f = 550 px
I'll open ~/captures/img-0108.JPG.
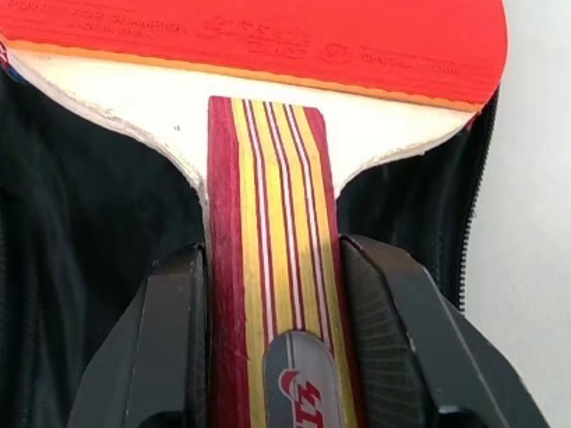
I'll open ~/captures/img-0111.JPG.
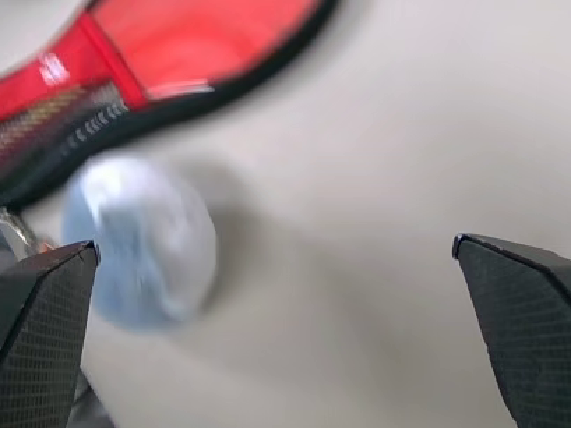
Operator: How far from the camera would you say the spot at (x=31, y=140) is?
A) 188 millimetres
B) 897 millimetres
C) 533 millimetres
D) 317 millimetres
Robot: D
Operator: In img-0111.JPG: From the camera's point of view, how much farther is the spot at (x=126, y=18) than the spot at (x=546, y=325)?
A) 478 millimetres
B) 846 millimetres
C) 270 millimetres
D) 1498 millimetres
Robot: C
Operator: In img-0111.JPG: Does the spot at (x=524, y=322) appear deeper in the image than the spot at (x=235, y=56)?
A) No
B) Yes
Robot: A
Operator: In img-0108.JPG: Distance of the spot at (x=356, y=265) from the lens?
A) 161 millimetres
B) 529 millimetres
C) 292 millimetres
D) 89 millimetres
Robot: D
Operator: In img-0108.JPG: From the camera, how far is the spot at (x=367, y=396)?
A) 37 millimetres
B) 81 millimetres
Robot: B
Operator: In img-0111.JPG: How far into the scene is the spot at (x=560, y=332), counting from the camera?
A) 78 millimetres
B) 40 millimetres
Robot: A
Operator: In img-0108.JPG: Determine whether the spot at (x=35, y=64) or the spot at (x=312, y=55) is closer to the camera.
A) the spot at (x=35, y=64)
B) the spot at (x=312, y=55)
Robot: A
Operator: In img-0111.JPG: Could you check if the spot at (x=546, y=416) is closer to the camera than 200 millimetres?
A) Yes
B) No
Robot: A
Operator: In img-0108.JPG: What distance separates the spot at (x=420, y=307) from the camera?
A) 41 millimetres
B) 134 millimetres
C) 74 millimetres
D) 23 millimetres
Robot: C
